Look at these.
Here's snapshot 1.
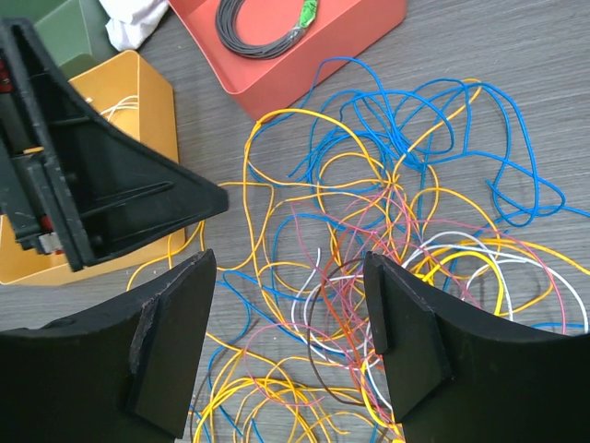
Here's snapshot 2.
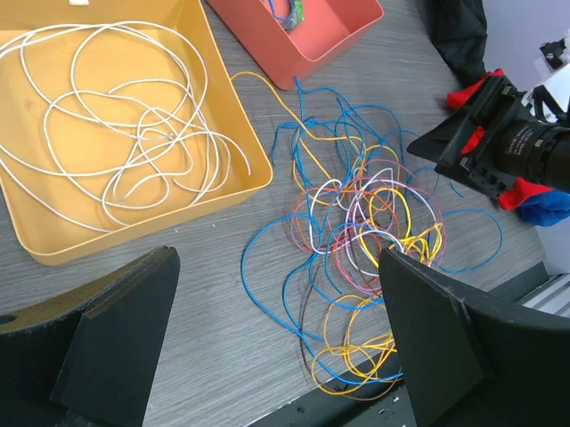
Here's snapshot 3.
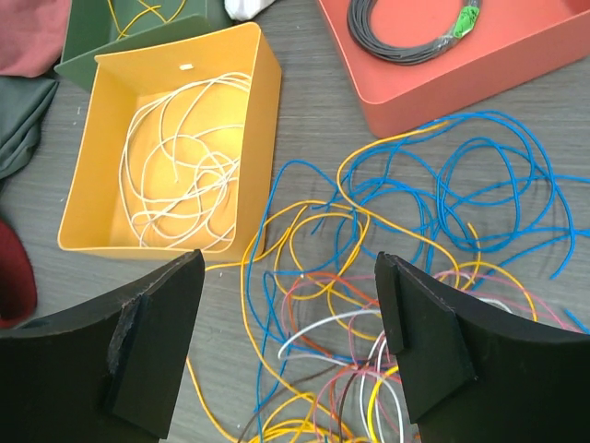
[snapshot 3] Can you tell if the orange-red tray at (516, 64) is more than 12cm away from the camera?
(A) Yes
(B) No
A
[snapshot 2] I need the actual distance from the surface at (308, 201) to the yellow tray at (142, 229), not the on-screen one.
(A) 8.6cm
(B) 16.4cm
B
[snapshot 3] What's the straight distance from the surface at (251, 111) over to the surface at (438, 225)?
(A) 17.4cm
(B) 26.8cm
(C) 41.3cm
A
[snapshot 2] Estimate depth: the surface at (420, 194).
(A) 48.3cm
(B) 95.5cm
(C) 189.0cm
A
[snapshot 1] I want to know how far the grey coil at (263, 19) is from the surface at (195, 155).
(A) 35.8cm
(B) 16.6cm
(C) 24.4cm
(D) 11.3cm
B
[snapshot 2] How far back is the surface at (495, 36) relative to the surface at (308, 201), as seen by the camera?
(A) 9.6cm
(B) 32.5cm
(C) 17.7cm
B
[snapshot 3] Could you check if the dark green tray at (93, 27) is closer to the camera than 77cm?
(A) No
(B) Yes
B
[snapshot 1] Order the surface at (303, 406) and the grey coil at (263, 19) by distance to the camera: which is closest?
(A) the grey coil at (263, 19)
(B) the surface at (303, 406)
B
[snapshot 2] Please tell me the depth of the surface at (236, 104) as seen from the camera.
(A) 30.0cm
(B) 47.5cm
A
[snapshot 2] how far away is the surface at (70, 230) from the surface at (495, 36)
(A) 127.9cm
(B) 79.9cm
B
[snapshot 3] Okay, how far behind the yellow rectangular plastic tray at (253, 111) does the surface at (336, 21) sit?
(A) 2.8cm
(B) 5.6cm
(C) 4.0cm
B
